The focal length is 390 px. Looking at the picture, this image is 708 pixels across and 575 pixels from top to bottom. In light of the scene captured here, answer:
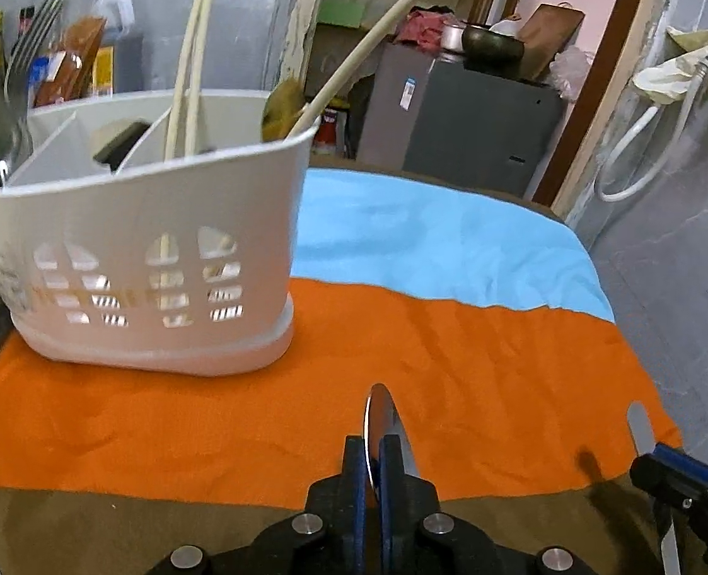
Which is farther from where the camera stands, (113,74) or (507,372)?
(113,74)

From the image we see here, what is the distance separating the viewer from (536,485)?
17.5 centimetres

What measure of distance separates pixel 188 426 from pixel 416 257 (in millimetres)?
216

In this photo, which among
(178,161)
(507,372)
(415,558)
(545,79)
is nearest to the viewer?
(415,558)

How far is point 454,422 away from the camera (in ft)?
0.659

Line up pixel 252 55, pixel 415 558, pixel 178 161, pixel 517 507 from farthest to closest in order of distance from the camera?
pixel 252 55
pixel 517 507
pixel 178 161
pixel 415 558

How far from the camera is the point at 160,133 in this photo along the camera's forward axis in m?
0.141

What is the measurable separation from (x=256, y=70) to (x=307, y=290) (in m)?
0.567

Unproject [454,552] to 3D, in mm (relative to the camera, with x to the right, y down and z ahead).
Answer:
(19, 50, 60)

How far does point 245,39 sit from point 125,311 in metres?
0.635

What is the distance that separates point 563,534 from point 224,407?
0.631ft

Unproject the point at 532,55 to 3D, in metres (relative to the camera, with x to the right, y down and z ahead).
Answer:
(0.617, -0.867, 1.108)

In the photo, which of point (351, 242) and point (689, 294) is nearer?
point (351, 242)

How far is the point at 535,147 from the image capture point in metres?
1.171

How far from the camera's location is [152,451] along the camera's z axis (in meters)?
0.152

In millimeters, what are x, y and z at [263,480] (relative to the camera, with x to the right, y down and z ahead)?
(-42, 85, 155)

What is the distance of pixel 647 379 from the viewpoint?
27.9cm

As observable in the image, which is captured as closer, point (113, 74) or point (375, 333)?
point (375, 333)

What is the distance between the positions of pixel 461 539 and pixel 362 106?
1.709 m

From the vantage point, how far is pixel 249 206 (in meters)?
0.130

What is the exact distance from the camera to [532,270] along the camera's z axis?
343mm

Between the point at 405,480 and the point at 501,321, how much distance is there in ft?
0.727

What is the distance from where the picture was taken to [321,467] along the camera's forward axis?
0.167 meters
